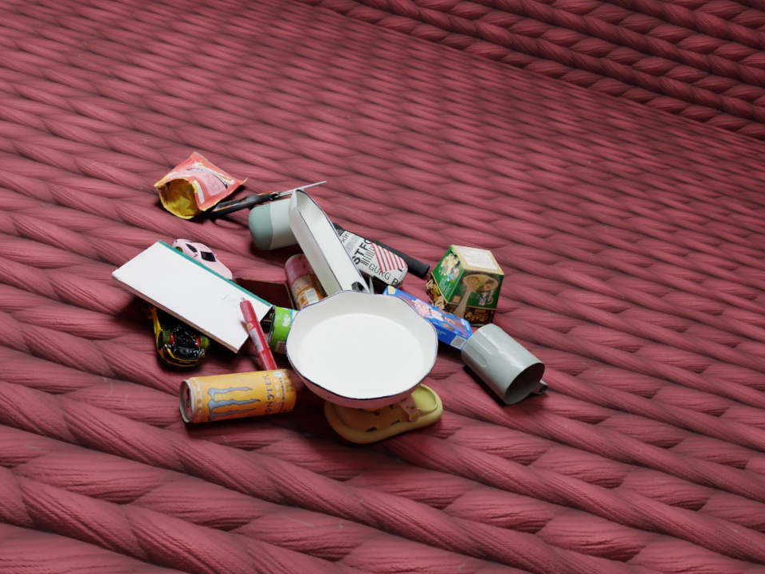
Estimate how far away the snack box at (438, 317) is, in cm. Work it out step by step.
Edge pixels: (383, 292), (471, 334)
True span across the view ≈ 16.2 cm
Span in pixels = √((471 − 383)² + (334 − 292)²) = 98 px
Focal length ≈ 730 px
Distance from the camera = focal length × true span / span in pixels = 730 × 16.2 / 98 = 120.7 cm
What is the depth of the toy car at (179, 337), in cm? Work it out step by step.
Edge pixels: (148, 307), (210, 342)
True span across the view ≈ 10.3 cm
Span in pixels = √((210 − 148)² + (342 − 307)²) = 71 px
Distance from the camera = focal length × true span / span in pixels = 730 × 10.3 / 71 = 105.9 cm
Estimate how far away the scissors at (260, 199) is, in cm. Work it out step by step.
Edge pixels: (208, 213), (325, 181)
True span across the view ≈ 22.3 cm
Span in pixels = √((325 − 208)² + (213 − 181)²) = 121 px
Distance from the camera = focal length × true span / span in pixels = 730 × 22.3 / 121 = 134.5 cm
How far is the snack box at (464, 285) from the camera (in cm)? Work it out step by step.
Edge pixels: (430, 274), (496, 308)
True span across the view ≈ 13.3 cm
Span in pixels = √((496 − 430)² + (308 − 274)²) = 74 px
Distance from the camera = focal length × true span / span in pixels = 730 × 13.3 / 74 = 131.2 cm
